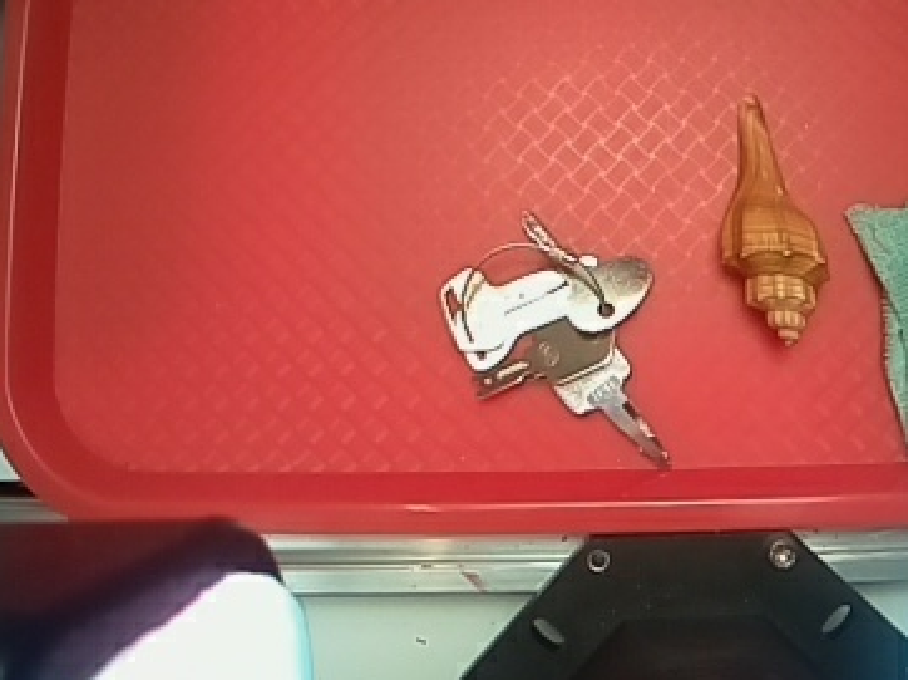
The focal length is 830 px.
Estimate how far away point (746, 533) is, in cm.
27.3
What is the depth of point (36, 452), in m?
0.290
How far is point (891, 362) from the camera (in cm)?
28.7
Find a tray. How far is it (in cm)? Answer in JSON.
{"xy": [317, 33], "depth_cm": 31.0}
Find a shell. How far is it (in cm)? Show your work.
Position in the image: (768, 229)
Edge pixels: (721, 243), (798, 208)
Span in pixels = √((798 - 721)² + (243 - 208)²) = 85 px
Actual span ≈ 2.8 cm
Distance from the camera = focal length × actual span / span in pixels = 830 × 2.8 / 85 = 27.3 cm
